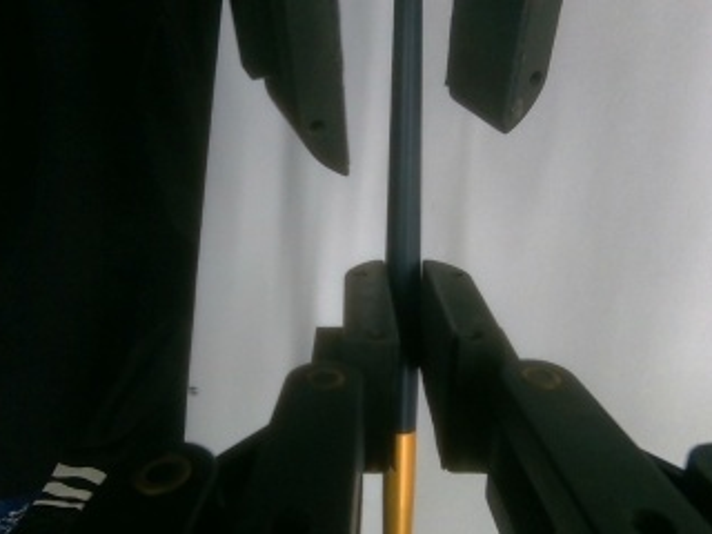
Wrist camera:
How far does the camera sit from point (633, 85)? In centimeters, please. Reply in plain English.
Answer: It's 17.6 cm away.
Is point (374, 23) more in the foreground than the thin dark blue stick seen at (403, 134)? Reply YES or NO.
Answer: NO
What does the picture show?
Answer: Dark gripper fingers close around a thin dark blue-grey stick with a gold section, against a pale backdrop with a black area on the left.
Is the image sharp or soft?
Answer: Somewhat soft and grainy
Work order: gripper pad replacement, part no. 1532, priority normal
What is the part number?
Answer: 1532
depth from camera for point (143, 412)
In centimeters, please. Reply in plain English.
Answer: That's 18.6 cm.
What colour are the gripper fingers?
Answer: Dark grey to black
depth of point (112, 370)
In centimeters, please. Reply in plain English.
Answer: I'd say 18.2 cm.
